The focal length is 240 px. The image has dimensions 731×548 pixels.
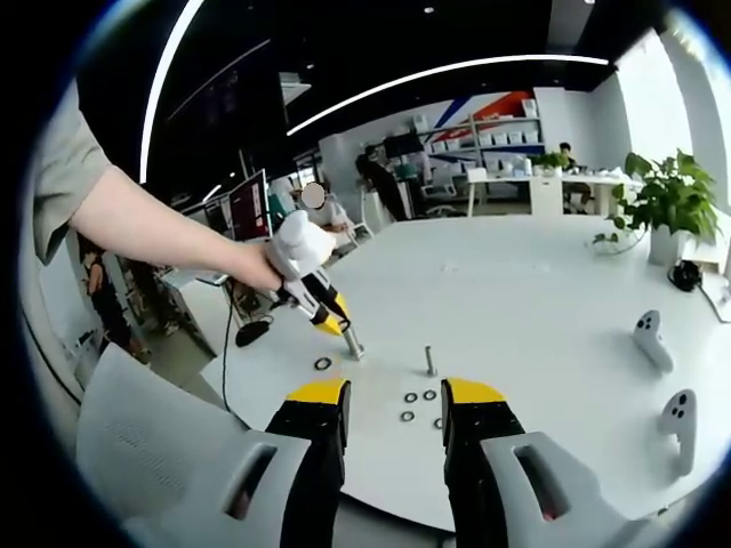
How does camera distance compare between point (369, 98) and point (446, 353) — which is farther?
point (369, 98)

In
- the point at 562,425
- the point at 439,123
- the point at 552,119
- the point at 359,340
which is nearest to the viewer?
the point at 562,425

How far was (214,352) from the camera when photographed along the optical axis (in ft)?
5.206

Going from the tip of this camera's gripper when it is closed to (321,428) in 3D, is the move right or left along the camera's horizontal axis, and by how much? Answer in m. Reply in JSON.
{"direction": "left", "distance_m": 0.033}

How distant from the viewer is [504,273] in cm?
55.5

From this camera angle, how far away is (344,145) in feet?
18.889

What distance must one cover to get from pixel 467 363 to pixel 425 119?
232.07 inches

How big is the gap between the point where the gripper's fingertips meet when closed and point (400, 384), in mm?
237

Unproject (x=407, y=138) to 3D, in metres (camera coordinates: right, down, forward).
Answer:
(0.373, -2.374, 3.723)

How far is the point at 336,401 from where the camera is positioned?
3.28 inches

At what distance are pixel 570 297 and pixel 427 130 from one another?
18.577 ft

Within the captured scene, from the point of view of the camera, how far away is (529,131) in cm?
370.0

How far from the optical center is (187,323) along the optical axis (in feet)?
7.634

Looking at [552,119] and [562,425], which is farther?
[552,119]

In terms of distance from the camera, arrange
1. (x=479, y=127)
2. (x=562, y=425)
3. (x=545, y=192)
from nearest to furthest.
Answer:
(x=562, y=425) → (x=545, y=192) → (x=479, y=127)

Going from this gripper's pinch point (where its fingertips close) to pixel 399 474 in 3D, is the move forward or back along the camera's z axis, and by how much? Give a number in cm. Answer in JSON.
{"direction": "forward", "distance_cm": 7.8}

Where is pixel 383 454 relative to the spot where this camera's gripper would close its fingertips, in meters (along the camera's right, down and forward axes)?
(-0.014, 0.162, 0.106)

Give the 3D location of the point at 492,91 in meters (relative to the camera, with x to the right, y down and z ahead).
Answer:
(2.340, -4.014, 3.769)

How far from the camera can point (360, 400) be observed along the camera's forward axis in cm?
32.4

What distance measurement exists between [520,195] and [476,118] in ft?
6.625

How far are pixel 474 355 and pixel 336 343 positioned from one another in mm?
265

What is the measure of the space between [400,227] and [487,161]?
14.636ft

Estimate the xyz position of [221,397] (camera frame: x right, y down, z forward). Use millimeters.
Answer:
(-330, 246, 355)

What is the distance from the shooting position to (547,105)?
10.446 feet

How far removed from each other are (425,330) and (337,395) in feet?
1.211

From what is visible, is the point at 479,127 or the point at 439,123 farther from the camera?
the point at 439,123

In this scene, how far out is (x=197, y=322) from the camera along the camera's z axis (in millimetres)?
1446
